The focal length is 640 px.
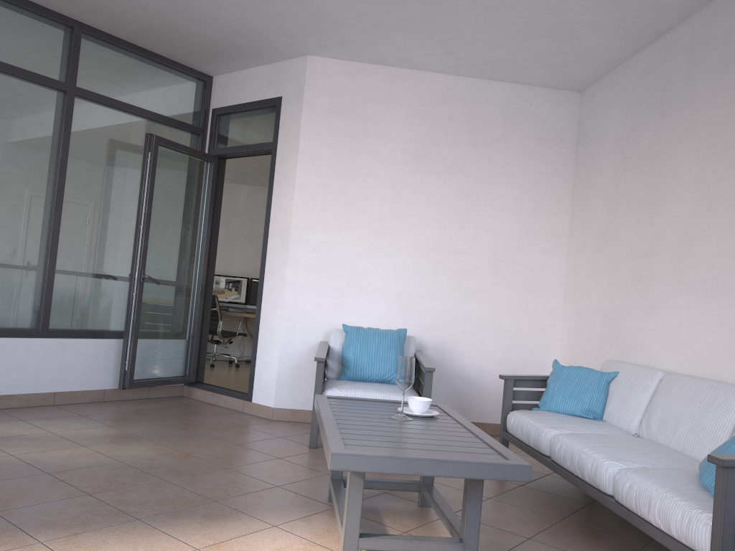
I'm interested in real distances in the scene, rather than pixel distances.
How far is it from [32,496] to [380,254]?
3008mm

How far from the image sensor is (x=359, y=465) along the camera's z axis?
2.15 m

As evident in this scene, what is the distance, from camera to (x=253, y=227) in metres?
9.76

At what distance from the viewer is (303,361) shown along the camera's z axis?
5.00m

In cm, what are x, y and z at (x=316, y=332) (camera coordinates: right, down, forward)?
(-40, 45, 502)

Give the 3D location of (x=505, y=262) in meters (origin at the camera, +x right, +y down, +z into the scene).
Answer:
(1.13, -0.11, 5.22)

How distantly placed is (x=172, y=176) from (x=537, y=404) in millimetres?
3379

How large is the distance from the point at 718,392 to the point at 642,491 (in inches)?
32.8

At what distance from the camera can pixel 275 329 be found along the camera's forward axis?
502 cm

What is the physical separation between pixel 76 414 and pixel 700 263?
13.7ft

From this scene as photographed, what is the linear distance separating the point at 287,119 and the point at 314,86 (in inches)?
13.4

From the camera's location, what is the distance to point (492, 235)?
5.21m

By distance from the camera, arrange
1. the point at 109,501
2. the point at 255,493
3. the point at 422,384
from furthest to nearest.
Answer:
the point at 422,384, the point at 255,493, the point at 109,501

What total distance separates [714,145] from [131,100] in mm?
4265

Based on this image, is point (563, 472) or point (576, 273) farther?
point (576, 273)

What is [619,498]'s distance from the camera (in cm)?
264

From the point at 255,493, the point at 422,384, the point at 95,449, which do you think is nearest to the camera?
the point at 255,493

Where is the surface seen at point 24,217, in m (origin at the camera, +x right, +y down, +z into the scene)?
(-2.48, -0.42, 4.60)

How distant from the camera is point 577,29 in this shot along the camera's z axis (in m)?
4.18

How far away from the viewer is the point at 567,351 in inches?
201

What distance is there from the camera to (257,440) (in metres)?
4.24

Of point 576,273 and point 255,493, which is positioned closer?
point 255,493

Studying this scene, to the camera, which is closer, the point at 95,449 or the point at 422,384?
the point at 95,449
